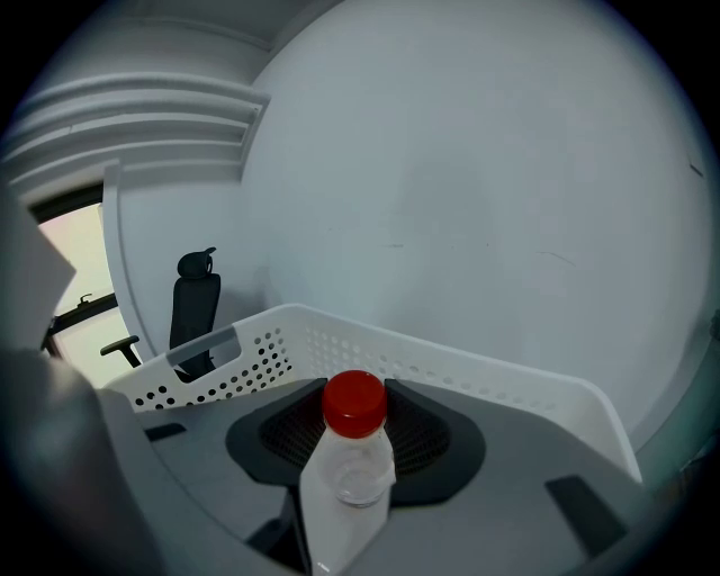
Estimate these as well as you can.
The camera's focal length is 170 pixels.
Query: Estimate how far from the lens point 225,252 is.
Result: 114.2 centimetres
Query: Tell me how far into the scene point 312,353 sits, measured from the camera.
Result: 23.1 centimetres
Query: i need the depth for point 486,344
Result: 41.6 centimetres
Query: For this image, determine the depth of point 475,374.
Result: 11.7 centimetres
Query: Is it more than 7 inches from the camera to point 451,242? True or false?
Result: True
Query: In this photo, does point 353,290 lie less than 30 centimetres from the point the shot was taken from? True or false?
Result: False
